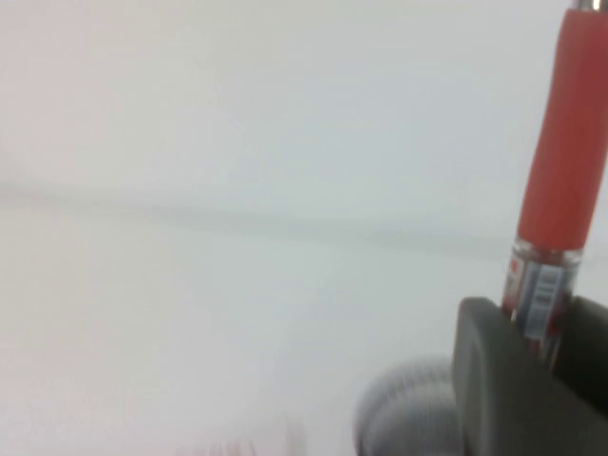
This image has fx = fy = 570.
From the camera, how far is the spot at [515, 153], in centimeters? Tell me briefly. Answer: Close to 51.5 cm.
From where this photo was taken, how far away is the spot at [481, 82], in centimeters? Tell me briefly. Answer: About 48.8 cm.
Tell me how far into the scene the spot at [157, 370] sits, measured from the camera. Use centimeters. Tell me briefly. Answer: That's 51.7 cm.
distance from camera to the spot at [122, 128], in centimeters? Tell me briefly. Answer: Somewhere near 65.0 cm.
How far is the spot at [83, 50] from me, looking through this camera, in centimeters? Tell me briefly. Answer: 59.8 cm from the camera.
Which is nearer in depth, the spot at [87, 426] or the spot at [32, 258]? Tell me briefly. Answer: The spot at [87, 426], I think.
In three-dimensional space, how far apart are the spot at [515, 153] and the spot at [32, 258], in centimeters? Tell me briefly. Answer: That's roughly 58.0 cm.
